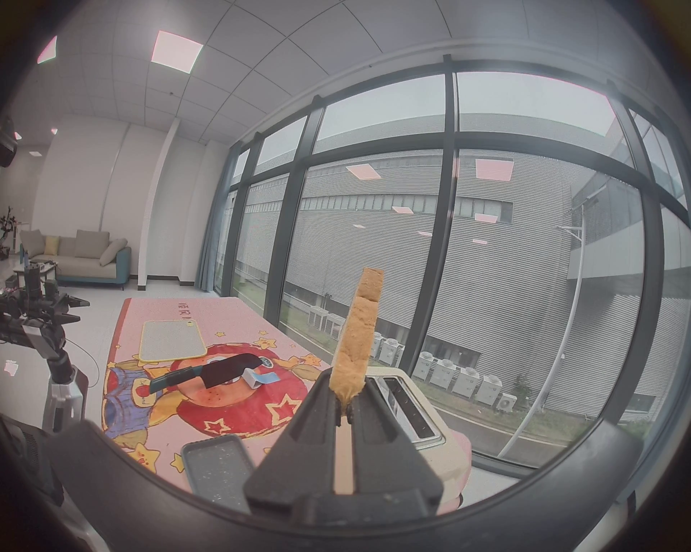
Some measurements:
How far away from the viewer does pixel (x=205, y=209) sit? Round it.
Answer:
about 3.0 metres
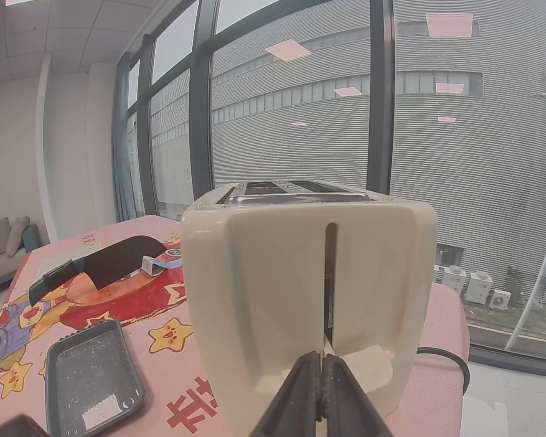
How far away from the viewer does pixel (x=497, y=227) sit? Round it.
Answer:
about 0.6 metres
